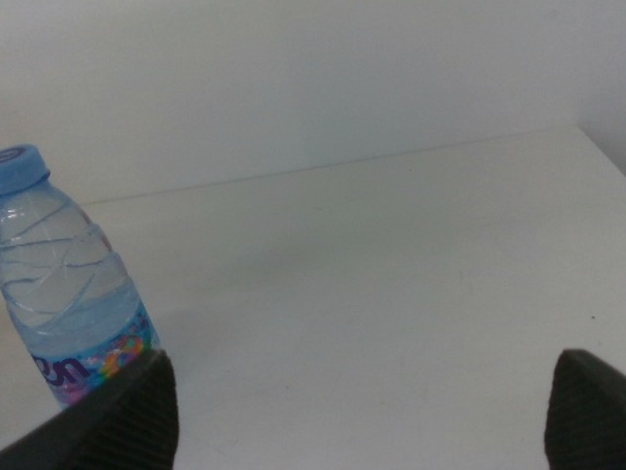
lens-to-pixel <399, 10> distance:
569 mm
lens-to-pixel <124, 360> distance:
352 mm
lens-to-pixel <585, 315> distance:
382 mm
lens-to-pixel <140, 421> distance:
100 mm
lens-to-pixel <136, 376> distance:
102 mm
lens-to-pixel <236, 37> distance:
584 mm
